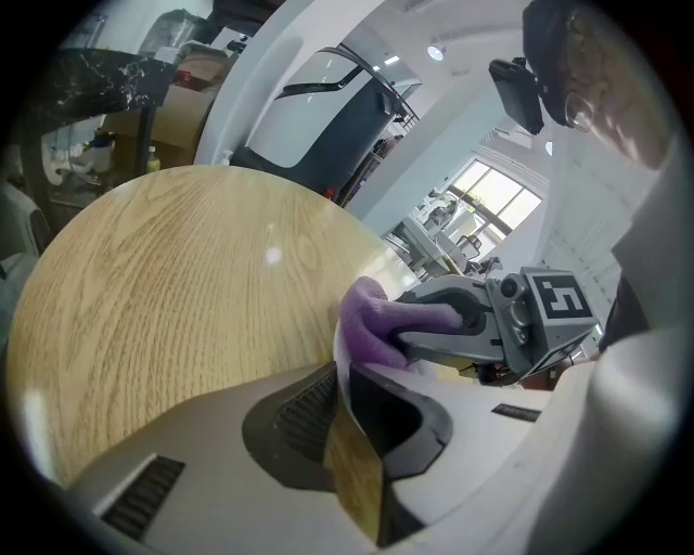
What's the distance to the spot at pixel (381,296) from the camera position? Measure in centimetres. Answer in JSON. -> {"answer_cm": 15.0}
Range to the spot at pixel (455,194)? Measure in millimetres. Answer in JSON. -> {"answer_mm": 5291}
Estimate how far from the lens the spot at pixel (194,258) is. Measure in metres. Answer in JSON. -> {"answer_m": 0.089}
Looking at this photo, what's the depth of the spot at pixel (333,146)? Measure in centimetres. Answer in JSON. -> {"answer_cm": 80.5}
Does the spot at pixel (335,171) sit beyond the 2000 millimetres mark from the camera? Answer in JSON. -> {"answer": false}
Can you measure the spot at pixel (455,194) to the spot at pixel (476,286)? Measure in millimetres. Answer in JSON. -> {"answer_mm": 7333}
